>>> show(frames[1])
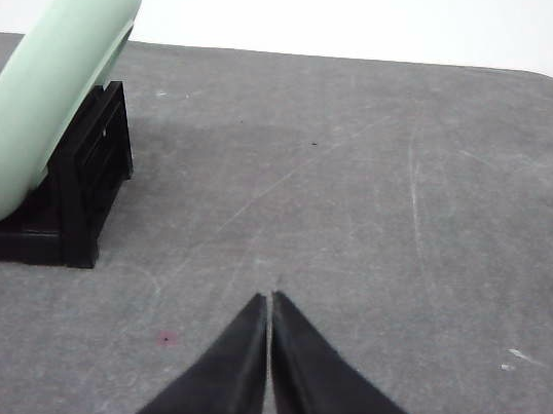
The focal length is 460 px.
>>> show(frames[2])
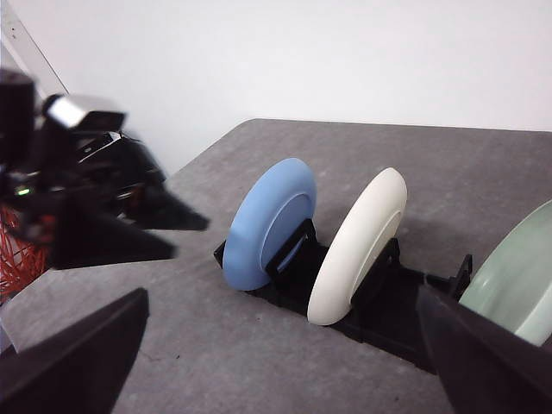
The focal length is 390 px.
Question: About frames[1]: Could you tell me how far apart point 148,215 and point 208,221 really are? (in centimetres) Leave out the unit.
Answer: 4.4

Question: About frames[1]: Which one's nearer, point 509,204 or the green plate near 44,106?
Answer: green plate near 44,106

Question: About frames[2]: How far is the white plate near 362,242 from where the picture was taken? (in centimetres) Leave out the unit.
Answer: 36.6

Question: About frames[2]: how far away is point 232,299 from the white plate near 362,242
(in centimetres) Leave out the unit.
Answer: 29.4

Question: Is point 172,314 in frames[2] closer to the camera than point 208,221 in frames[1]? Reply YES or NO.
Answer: NO

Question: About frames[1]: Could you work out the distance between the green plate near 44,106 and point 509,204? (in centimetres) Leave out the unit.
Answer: 34.6

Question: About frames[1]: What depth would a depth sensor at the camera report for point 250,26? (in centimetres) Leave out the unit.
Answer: 65.7

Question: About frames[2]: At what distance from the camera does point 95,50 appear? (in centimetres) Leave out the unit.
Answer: 145.6

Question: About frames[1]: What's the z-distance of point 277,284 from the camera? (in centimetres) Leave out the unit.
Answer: 29.1

